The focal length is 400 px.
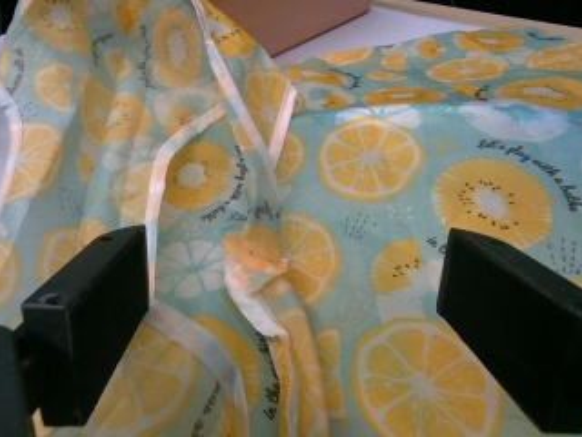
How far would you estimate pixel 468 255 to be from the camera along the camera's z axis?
0.093m

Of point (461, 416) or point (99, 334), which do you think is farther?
point (461, 416)

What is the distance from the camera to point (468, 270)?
0.093 meters

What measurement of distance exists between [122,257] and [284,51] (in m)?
0.340

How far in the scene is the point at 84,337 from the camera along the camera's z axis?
67 mm

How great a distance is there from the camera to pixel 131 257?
0.084 metres

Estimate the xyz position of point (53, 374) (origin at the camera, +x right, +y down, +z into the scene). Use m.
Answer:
(-0.041, 0.027, 0.064)

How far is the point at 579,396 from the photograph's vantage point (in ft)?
0.237

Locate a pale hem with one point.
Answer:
(253, 308)

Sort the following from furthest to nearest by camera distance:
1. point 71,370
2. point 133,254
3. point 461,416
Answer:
point 461,416, point 133,254, point 71,370

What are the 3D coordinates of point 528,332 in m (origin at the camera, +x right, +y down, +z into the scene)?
(0.044, 0.021, 0.078)

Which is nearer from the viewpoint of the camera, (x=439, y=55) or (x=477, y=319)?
(x=477, y=319)

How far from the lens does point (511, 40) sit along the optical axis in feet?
1.005

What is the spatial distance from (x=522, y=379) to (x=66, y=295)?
0.086 meters

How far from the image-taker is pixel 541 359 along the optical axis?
0.248ft

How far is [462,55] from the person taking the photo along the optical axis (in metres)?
0.304

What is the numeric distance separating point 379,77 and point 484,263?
235mm

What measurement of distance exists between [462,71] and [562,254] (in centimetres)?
16.3
